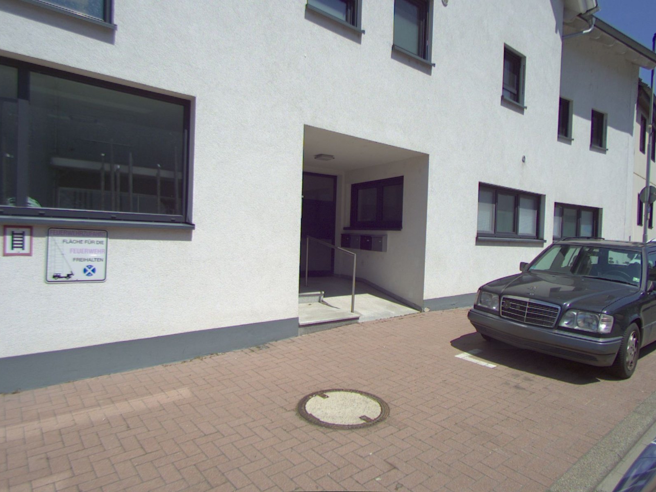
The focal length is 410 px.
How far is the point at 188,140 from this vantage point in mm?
4638

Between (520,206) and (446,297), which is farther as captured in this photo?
(520,206)

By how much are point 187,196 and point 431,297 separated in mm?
4487

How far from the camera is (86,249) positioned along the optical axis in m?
3.94

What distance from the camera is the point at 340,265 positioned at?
9.38 metres

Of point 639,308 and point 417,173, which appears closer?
point 639,308

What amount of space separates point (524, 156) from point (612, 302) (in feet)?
18.5

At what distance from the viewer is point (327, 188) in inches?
397

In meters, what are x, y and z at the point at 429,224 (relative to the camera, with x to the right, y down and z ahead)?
(1.79, -0.36, 7.10)

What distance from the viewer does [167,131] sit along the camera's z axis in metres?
4.50

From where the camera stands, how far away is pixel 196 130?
4.55 metres

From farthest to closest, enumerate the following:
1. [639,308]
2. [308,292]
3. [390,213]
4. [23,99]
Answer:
[390,213] > [308,292] > [639,308] > [23,99]

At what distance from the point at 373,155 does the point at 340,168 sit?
1.80 m

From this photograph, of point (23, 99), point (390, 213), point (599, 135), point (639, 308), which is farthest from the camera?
point (599, 135)

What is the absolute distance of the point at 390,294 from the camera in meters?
7.82

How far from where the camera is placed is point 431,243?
714 centimetres

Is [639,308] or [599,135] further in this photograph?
[599,135]

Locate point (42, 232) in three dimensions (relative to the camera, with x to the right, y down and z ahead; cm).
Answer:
(-258, -12, 374)

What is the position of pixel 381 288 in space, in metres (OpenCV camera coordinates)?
(1.08, 0.81, 8.12)

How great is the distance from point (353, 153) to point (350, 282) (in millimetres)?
2578

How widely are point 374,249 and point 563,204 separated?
6.95m

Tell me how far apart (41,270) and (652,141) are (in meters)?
20.0

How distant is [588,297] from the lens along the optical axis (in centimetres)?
426
